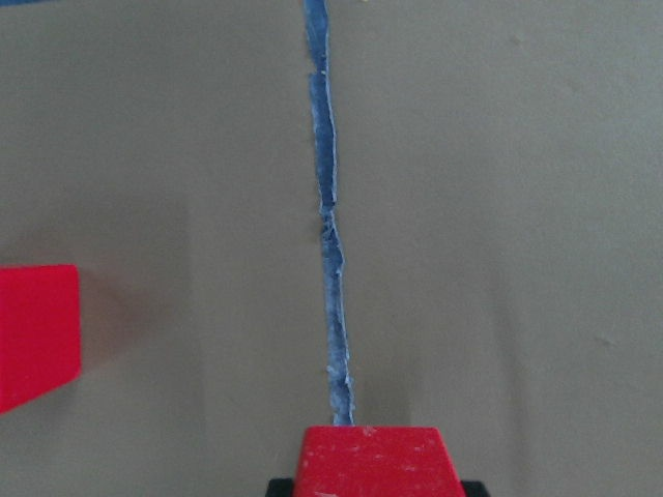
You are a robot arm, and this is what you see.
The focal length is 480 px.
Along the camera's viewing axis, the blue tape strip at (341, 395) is twenty centimetres out.
